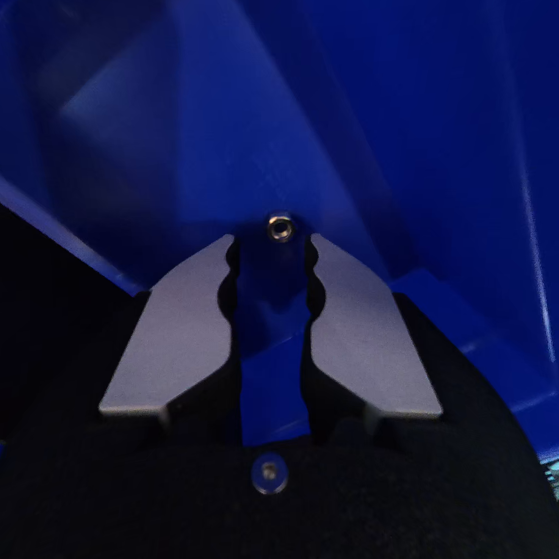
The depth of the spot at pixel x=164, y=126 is 4 inches.
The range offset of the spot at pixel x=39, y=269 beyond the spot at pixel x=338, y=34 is 1 inch.
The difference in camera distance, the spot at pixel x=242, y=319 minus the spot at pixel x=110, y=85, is 3 inches.
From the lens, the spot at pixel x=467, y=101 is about 2 inches away.
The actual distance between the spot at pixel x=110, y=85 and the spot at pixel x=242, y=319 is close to 5 inches.
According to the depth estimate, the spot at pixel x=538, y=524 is 2 inches from the camera.
